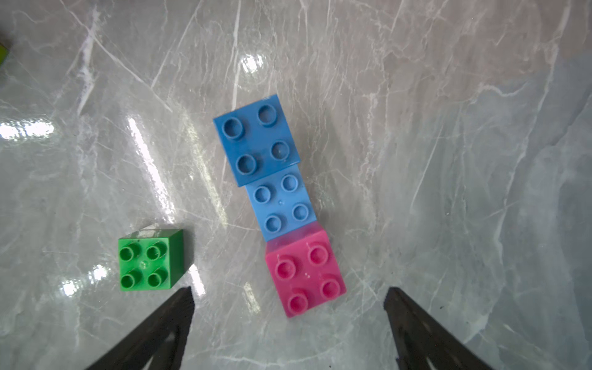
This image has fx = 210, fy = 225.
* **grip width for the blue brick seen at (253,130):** 0.031m
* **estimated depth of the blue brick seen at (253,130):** 0.096m
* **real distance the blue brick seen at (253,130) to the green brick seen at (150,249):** 0.101m
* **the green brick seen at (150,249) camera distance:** 0.131m
